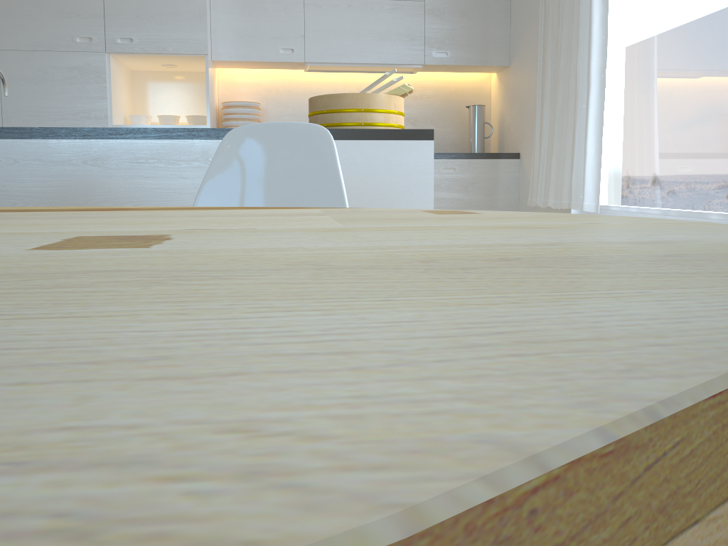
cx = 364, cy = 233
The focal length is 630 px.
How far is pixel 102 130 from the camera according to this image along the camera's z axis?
2102mm

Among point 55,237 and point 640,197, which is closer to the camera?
point 55,237

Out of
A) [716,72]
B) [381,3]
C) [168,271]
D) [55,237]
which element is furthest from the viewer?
[381,3]

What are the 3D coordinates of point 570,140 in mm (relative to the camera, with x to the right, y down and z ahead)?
(1051, -473, 3203)

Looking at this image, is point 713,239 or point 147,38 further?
point 147,38

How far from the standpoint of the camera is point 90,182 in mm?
2110

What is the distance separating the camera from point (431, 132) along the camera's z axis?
7.38ft

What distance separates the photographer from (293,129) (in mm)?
1417

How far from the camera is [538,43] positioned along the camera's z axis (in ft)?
12.0

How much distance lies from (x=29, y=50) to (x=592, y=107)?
3.19 metres

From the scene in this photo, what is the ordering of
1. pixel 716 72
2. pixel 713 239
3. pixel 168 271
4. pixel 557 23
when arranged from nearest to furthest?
pixel 168 271 → pixel 713 239 → pixel 716 72 → pixel 557 23

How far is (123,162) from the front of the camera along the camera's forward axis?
212cm

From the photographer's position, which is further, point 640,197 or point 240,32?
point 240,32

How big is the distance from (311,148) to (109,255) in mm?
1106

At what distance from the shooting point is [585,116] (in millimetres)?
3129

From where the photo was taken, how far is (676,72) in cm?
266

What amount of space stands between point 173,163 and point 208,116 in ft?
6.08

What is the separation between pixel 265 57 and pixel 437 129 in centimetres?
137

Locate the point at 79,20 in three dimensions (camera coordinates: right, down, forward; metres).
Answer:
(-1.69, -1.26, 3.74)

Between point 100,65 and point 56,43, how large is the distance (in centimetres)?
27

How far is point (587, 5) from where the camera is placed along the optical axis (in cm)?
309

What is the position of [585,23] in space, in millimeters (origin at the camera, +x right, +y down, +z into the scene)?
(1089, -1030, 3095)

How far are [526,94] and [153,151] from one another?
105 inches
